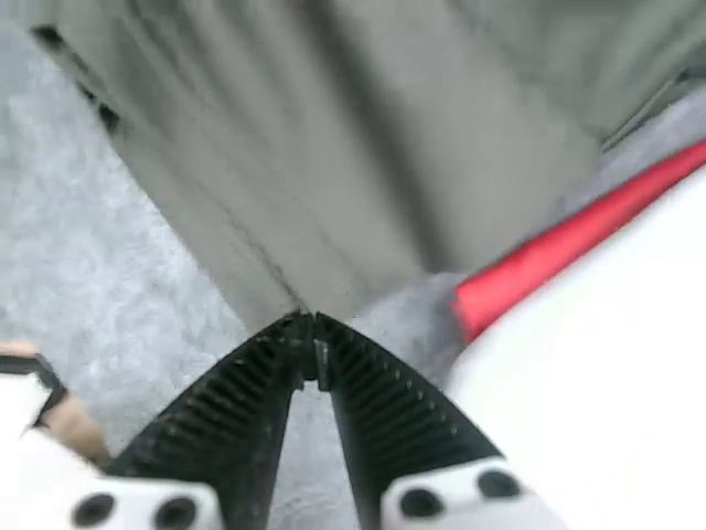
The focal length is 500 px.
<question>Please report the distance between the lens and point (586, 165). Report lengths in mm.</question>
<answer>148mm.</answer>
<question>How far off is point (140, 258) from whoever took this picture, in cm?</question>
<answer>16.1cm.</answer>
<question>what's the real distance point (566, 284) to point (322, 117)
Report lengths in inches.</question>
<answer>3.4in.</answer>
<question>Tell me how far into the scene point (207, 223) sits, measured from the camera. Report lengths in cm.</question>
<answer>15.5cm.</answer>
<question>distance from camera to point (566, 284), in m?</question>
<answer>0.150m.</answer>
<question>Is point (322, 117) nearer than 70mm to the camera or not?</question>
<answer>Nope.</answer>
